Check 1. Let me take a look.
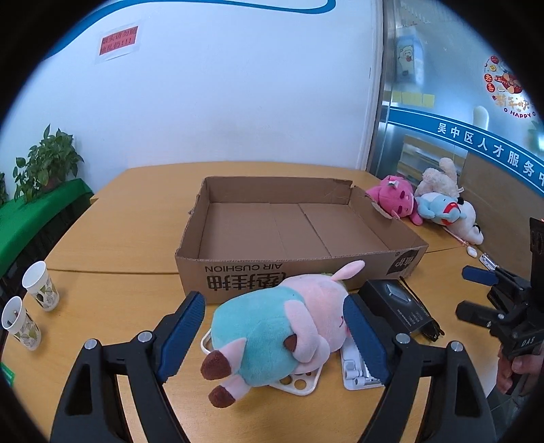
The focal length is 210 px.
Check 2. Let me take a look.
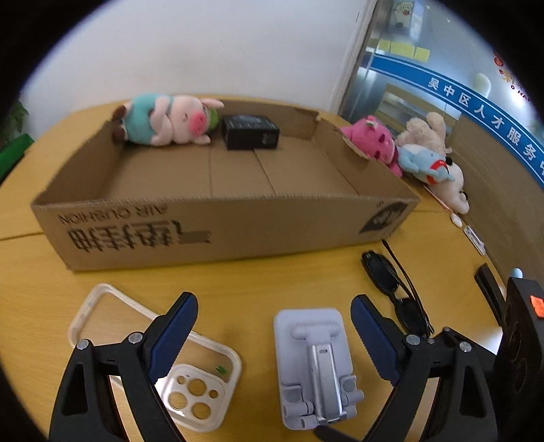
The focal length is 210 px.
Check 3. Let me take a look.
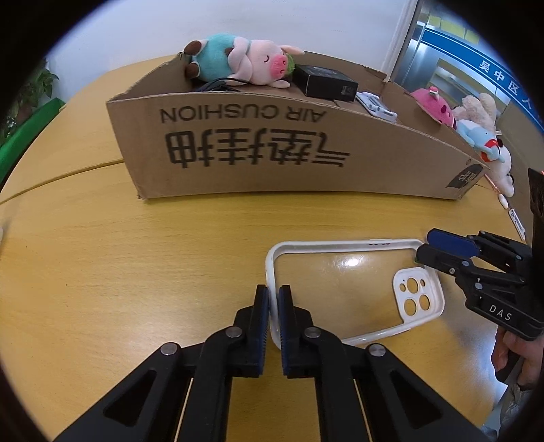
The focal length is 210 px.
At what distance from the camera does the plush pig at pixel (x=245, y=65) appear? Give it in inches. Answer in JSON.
{"result_in": 9.5}
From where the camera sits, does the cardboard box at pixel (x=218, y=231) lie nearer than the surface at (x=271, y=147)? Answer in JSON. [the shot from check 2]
{"result": true}
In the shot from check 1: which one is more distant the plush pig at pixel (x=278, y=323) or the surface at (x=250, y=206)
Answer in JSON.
{"result": "surface at (x=250, y=206)"}
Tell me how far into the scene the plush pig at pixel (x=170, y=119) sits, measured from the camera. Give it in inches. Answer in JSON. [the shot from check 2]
{"result_in": 11.0}
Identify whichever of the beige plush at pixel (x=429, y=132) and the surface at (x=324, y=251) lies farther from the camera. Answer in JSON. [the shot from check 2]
{"result": "beige plush at pixel (x=429, y=132)"}
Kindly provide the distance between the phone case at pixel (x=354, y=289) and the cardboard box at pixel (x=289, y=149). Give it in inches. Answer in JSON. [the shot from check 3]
{"result_in": 4.2}
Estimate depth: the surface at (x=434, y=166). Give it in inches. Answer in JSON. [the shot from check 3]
{"result_in": 6.1}
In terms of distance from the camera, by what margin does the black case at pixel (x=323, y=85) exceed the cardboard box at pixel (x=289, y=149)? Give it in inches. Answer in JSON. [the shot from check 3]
{"result_in": 6.1}
